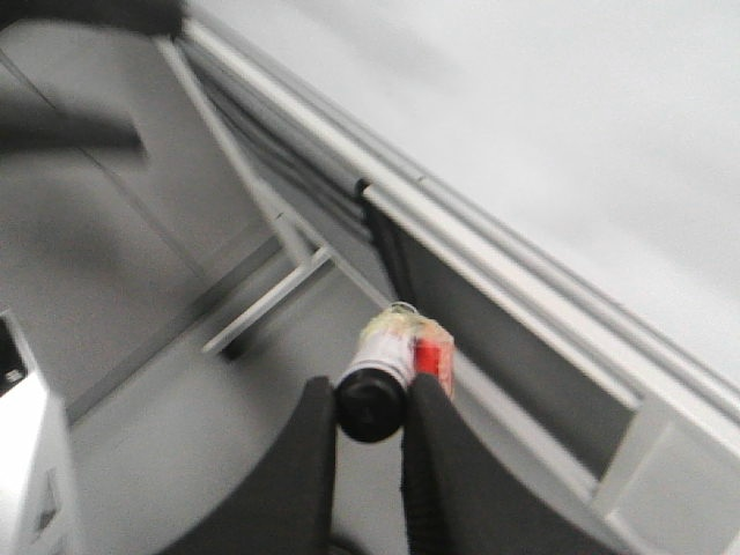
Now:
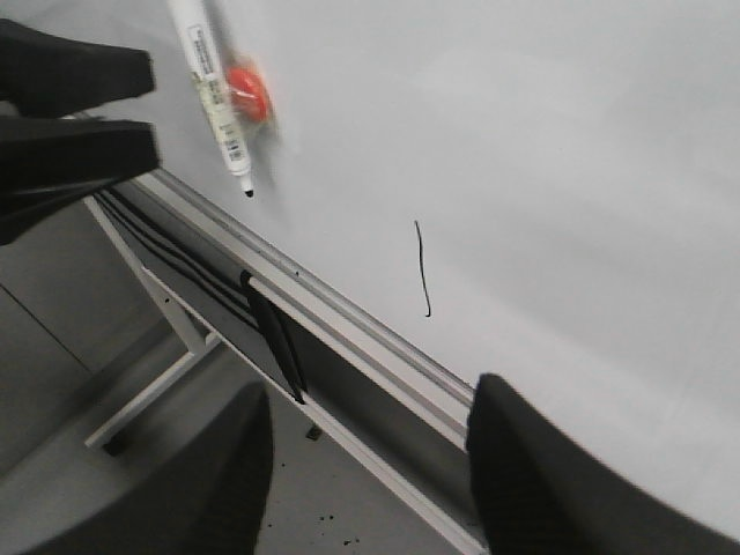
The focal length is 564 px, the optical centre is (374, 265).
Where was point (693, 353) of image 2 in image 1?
out of view
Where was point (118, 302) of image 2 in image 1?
[233, 217]
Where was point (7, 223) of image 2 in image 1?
moved
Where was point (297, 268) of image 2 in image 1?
[421, 173]
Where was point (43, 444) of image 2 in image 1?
[169, 346]
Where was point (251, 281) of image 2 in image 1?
[368, 190]
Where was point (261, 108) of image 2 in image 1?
out of view
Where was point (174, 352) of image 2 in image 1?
[283, 268]
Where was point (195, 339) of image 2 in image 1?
[305, 255]
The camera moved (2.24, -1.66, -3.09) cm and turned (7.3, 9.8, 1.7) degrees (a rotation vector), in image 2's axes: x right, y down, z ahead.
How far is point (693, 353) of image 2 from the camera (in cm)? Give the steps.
Same point in image 1: out of view, so can't triangulate
Depth by eye ≈ 20.0 cm
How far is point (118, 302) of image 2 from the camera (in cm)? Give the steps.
Same point in image 1: (233, 217)
Lens distortion: small
Corrected for the turn = (233, 217) rotated by (-7.3, -9.8, -1.7) degrees = (125, 294)
Parallax in y = 294 - 302 = -8 px, too small to triangulate
Depth by eye ≈ 123.3 cm
